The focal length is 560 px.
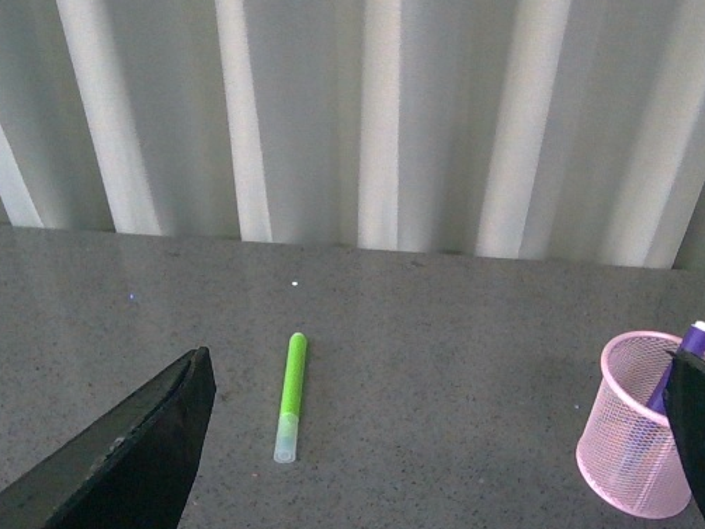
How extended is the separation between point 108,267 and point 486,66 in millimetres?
467

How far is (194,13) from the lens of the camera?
581 mm

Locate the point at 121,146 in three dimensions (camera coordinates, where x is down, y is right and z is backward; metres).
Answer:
(-0.130, -0.254, -0.628)

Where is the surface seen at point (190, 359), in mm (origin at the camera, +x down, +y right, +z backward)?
(16, -27, -95)

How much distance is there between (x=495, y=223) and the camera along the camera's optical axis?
0.655 meters

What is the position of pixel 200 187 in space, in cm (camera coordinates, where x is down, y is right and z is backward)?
(-9.6, -18.8, -70.5)

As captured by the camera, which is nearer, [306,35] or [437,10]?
[437,10]

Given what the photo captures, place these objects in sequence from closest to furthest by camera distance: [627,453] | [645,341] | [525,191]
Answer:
[627,453] < [645,341] < [525,191]

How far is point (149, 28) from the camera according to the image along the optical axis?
0.583 metres

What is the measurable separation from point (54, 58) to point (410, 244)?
44.9 centimetres

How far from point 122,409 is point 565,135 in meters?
0.589

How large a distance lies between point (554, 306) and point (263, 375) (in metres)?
0.312

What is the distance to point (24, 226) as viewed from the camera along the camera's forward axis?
0.718 metres

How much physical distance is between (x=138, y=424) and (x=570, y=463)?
41.0cm

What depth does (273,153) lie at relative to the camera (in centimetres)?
61.7

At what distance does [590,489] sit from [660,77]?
0.420 metres

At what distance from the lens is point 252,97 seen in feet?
1.886

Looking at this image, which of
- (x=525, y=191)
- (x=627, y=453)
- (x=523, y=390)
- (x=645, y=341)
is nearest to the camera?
(x=627, y=453)

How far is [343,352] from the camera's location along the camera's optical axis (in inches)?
20.47

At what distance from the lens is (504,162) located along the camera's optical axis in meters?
0.609

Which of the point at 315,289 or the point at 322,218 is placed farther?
the point at 322,218

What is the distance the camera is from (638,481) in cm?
36.4

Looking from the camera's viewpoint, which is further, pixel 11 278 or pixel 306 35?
pixel 11 278
